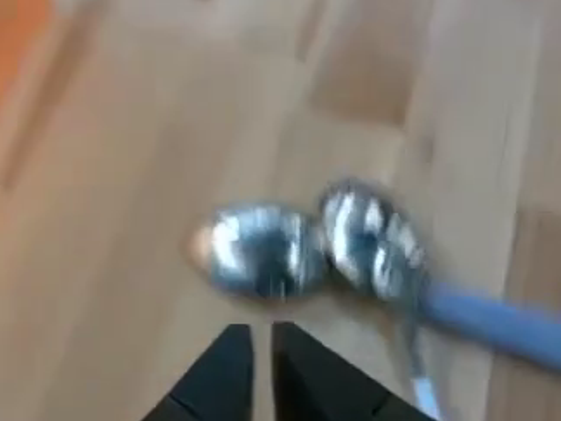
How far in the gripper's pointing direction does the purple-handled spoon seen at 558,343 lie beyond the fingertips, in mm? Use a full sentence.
Along the tool axis, the purple-handled spoon seen at 558,343 sits beyond the tool tip by 58 millimeters.
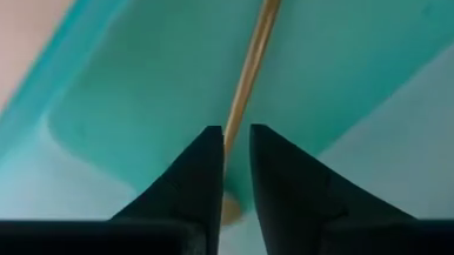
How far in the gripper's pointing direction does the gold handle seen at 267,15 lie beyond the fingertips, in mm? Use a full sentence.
Along the tool axis, the gold handle seen at 267,15 sits beyond the tool tip by 49 millimeters.
